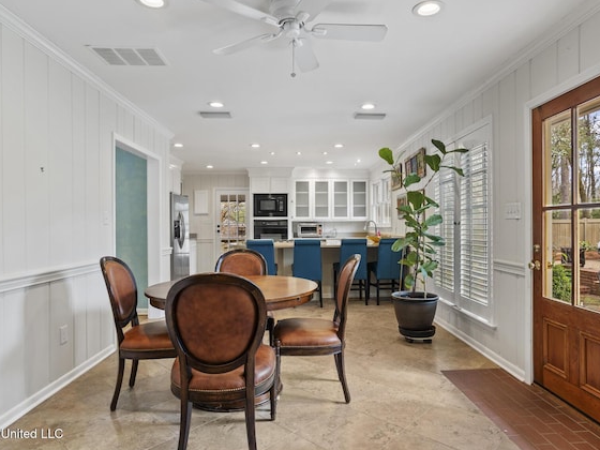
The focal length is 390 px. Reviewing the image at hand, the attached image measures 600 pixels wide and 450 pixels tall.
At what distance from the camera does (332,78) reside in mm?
3291

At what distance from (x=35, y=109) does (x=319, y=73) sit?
205cm

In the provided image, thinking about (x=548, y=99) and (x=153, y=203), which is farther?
(x=153, y=203)

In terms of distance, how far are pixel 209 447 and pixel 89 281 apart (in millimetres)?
1875

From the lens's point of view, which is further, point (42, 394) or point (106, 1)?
point (42, 394)

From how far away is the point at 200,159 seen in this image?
7349 mm

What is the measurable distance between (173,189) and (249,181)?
186cm

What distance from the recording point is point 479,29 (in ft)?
7.98

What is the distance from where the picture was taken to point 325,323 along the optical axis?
2.69m

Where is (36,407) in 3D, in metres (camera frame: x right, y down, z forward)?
(-1.67, 1.16, 2.51)

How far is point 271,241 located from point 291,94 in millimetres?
2136

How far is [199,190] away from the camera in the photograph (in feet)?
29.0

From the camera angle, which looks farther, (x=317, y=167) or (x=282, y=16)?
(x=317, y=167)

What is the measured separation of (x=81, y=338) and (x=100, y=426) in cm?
107

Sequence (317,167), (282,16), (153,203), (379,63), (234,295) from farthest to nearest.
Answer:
(317,167) → (153,203) → (379,63) → (282,16) → (234,295)

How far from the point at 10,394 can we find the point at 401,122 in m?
4.42

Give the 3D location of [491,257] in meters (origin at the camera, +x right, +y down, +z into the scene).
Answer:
(1.65, 0.28, 3.28)

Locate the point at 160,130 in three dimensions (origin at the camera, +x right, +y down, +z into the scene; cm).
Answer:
(-174, -119, 489)

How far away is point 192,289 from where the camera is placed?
67.2 inches

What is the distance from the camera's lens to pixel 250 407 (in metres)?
1.80

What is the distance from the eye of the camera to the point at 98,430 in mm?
2211

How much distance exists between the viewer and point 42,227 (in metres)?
2.64

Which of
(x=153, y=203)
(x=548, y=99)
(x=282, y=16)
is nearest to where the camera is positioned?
(x=282, y=16)
